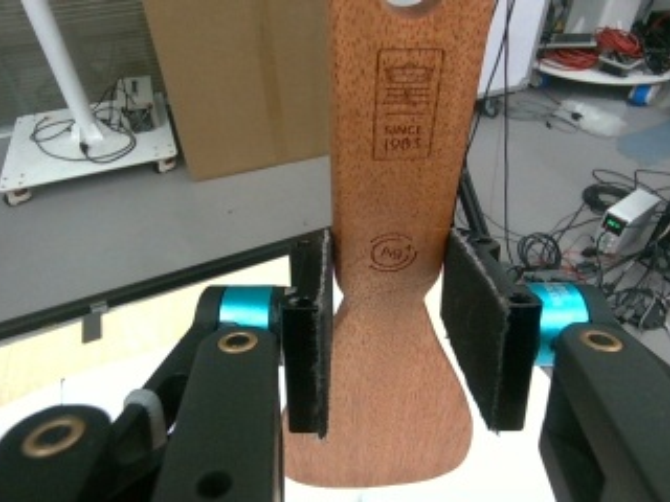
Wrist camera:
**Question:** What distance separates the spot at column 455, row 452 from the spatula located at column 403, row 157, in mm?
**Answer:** around 101 mm

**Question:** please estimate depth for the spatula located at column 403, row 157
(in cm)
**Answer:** around 9.1 cm

